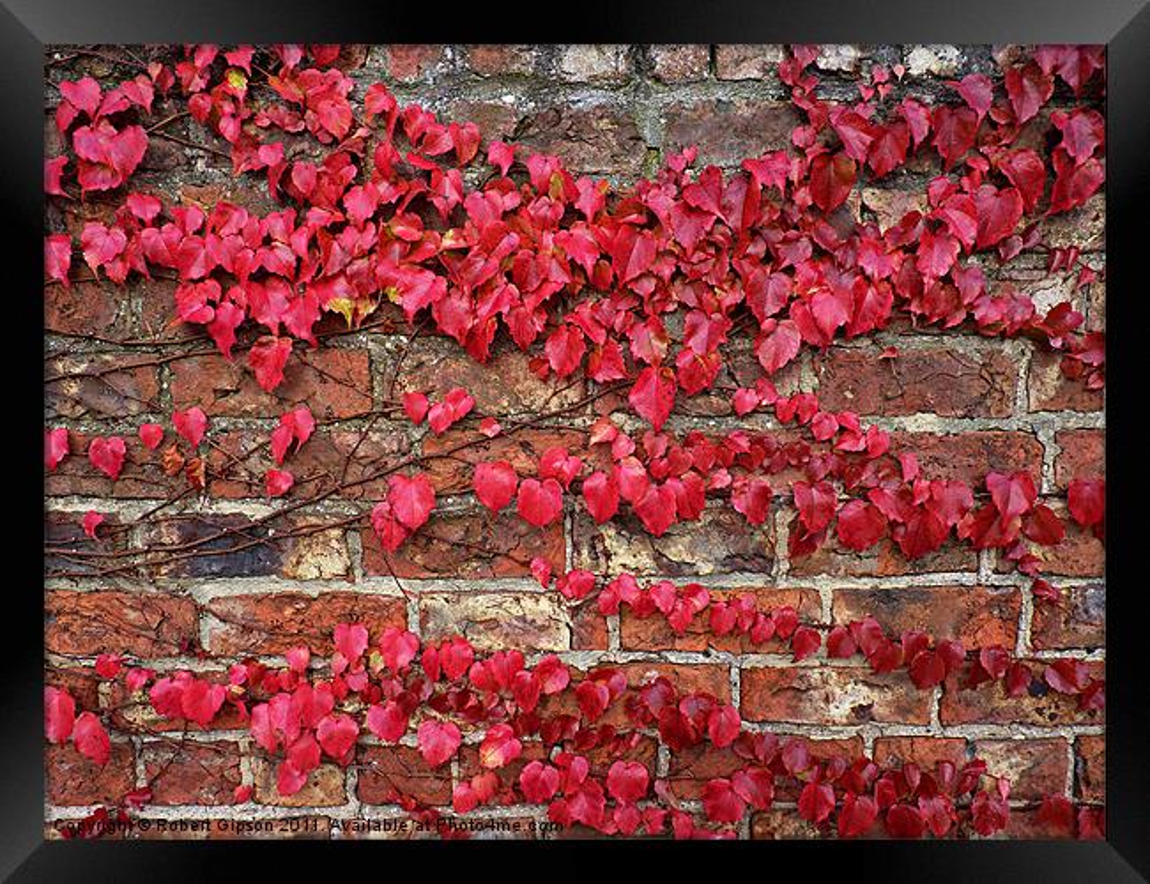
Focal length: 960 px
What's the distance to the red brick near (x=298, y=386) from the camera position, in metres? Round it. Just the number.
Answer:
1.09
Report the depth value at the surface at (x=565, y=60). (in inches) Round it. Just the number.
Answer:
42
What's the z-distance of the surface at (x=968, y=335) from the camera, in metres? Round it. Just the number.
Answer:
1.08
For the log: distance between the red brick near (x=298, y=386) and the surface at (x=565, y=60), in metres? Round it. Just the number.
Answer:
0.47
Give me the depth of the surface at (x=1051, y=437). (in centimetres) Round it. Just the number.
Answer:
108
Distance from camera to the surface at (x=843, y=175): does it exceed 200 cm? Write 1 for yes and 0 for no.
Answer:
0
